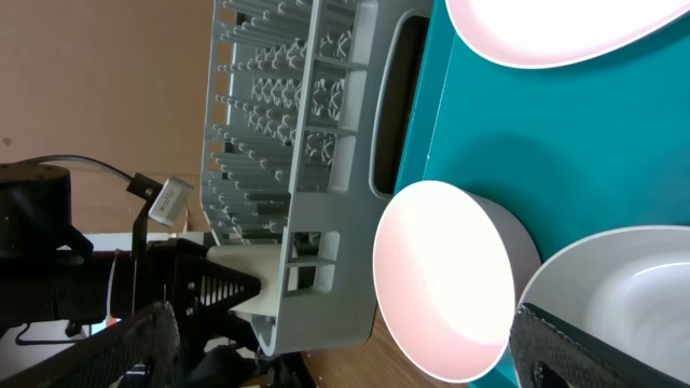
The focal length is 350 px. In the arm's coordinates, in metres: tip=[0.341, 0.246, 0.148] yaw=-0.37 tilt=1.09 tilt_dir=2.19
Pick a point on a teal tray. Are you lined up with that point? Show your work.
Teal tray: pixel (556, 140)
Spot straight below the gripper: (575, 280)
Gap right in the image ~ -0.020 m
Gap up in the image ~ 0.074 m
Image right, in the arm's axes = (cos(yaw), sin(yaw)) = (cos(-0.37), sin(-0.37)) = (0.932, -0.362)
Image up, in the arm's axes = (-sin(yaw), cos(yaw)) = (0.362, 0.932)
Move = gap right * image right + gap up * image up = -0.020 * (0.932, -0.362) + 0.074 * (0.362, 0.932) = (0.008, 0.076) m
New position = tip + move = (0.341, 0.246) + (0.008, 0.076) = (0.349, 0.322) m
Length of the move = sqrt(0.008**2 + 0.076**2) = 0.076 m
Lined up (within 0.02 m)? 0.076 >= 0.02, so no
